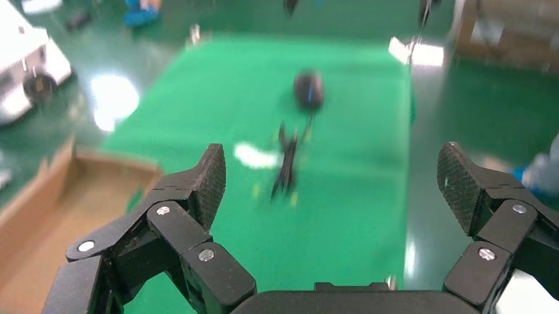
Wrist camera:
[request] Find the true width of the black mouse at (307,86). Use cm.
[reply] It measures about 5.8 cm.
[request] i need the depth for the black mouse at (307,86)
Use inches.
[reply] 26.1 in.
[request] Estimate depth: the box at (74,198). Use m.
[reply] Looks like 0.558 m.
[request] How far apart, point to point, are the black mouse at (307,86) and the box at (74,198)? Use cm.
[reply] Straight line: 45.7 cm.
